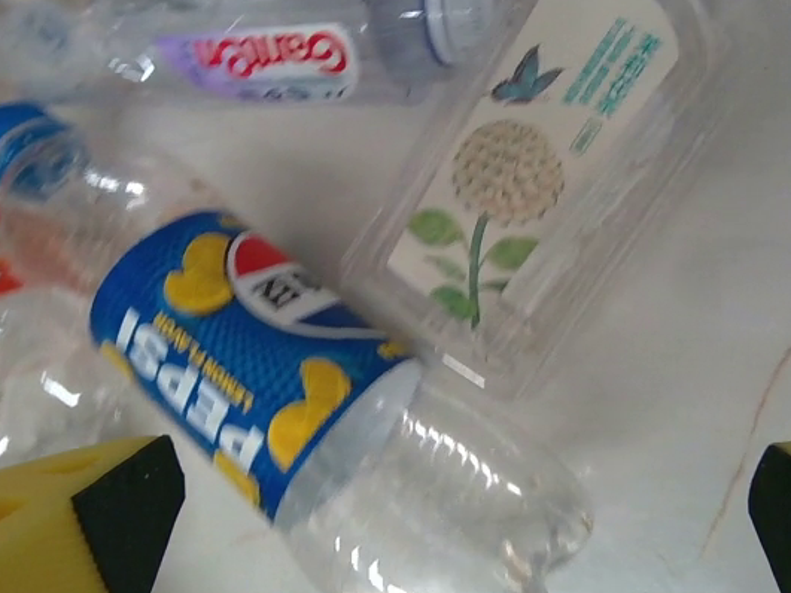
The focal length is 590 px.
Query: To widen the gap between the flower-label bottle at (x=550, y=184) and the purple-label bottle at (x=252, y=49) by nudging only the purple-label bottle at (x=252, y=49), which side of the purple-label bottle at (x=252, y=49) do you touch, right or left, in the camera's view?
A) right
B) left
Result: A) right
Query: If the wrist rolled 180 degrees so the camera is upside down, would the purple-label bottle at (x=252, y=49) show up to the right or left of the flower-label bottle at (x=550, y=184)?
A) right
B) left
Result: A) right
